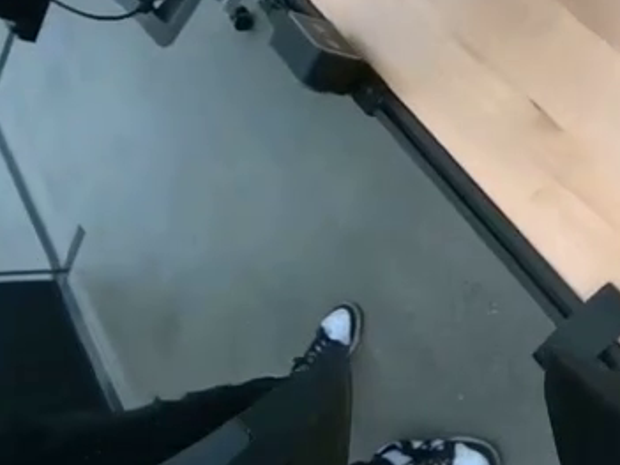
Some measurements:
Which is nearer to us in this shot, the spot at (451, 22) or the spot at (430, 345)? Closer: the spot at (451, 22)
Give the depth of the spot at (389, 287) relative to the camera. 1.4 m from the camera.
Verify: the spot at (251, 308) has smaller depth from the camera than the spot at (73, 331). yes
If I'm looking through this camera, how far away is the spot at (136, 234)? The camera is 2.3 m from the spot at (136, 234).
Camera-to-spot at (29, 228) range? Approximately 2.9 m.
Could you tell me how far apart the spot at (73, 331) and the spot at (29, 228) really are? They're about 0.7 m apart.
